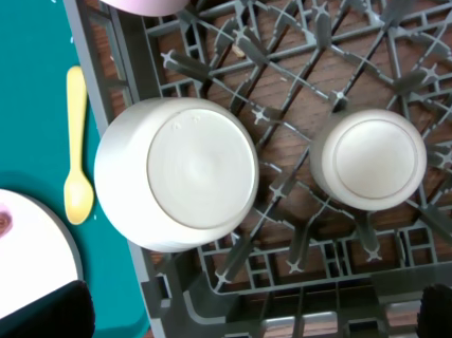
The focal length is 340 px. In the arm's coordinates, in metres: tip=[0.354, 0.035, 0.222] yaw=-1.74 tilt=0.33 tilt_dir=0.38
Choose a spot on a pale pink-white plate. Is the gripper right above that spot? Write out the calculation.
Pale pink-white plate: at (26, 264)
Where the gripper would land: (300, 178)
Gap right in the picture ≈ -0.302 m
Gap up in the picture ≈ -0.109 m
Picture right, in the arm's axes = (cos(yaw), sin(yaw)) = (cos(-1.74), sin(-1.74)) = (-0.168, -0.986)
Picture up, in the arm's axes = (-sin(yaw), cos(yaw)) = (0.986, -0.168)
Move = gap right · picture right + gap up · picture up = -0.302 · (-0.168, -0.986) + (-0.109) · (0.986, -0.168) = (-0.057, 0.316) m
New position = tip + move = (0.354, 0.035) + (-0.057, 0.316) = (0.297, 0.351) m
Length of the move = √((-0.057)² + 0.316²) = 0.321 m
Lined up (within 0.02 m)? 0.321 ≥ 0.02, so no
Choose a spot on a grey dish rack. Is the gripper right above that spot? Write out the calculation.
Grey dish rack: at (240, 294)
Where the gripper would land: (300, 178)
Gap right in the picture ≈ -0.053 m
Gap up in the picture ≈ -0.112 m
Picture right, in the arm's axes = (cos(yaw), sin(yaw)) = (cos(-1.74), sin(-1.74)) = (-0.168, -0.986)
Picture up, in the arm's axes = (-sin(yaw), cos(yaw)) = (0.986, -0.168)
Move = gap right · picture right + gap up · picture up = -0.053 · (-0.168, -0.986) + (-0.112) · (0.986, -0.168) = (-0.102, 0.071) m
New position = tip + move = (0.354, 0.035) + (-0.102, 0.071) = (0.252, 0.106) m
Length of the move = √((-0.102)² + 0.071²) = 0.124 m
Lined up (within 0.02 m)? 0.124 ≥ 0.02, so no
